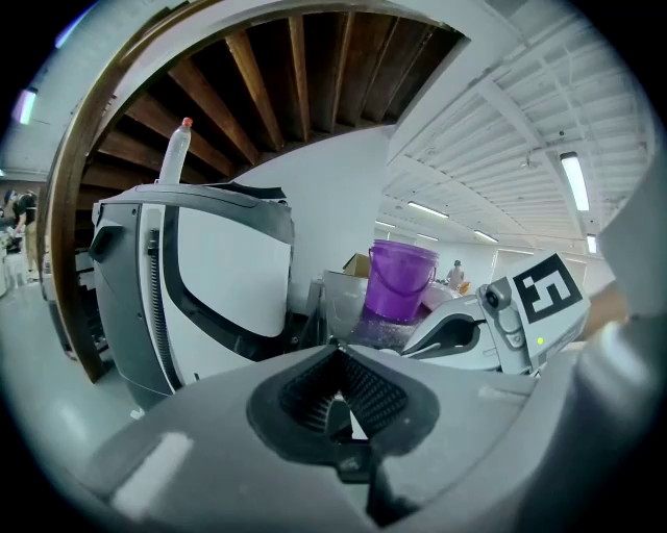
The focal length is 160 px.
Operator: Work out which of the spot at pixel (389,347) and the spot at pixel (319,146) is closer to the camera.
Robot: The spot at pixel (389,347)
Operator: Which of the spot at pixel (255,351) or the spot at pixel (265,168) is the shorter distance from the camera?
Robot: The spot at pixel (255,351)
Operator: Pick the nearer of the spot at pixel (423,132) and the spot at pixel (388,219).
Robot: The spot at pixel (423,132)
Operator: Tell me how far into the scene the spot at pixel (406,194) sits, measured from the camera. Answer in feet. No need to be exact.
Robot: 11 ft
Operator: If you stretched a string from the spot at pixel (389,347) straight to the spot at pixel (255,351), how long would it be? Answer in feet. No need to be exact.
Robot: 1 ft
